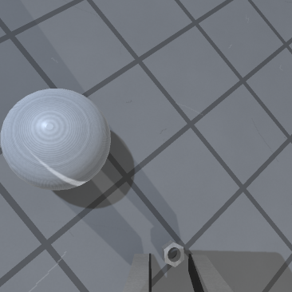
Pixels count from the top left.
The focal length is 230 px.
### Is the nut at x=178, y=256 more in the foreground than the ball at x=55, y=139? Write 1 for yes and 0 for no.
0

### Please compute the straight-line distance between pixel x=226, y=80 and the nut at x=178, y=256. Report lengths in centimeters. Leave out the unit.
10.2

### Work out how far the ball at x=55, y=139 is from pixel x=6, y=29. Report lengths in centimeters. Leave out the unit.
8.2

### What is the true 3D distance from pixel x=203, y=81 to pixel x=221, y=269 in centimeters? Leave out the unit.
10.2

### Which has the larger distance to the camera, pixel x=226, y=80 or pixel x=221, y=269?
pixel x=226, y=80

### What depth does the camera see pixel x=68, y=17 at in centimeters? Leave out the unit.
12.5

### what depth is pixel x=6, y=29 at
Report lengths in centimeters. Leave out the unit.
11.7

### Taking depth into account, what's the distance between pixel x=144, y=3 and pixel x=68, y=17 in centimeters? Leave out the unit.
4.5

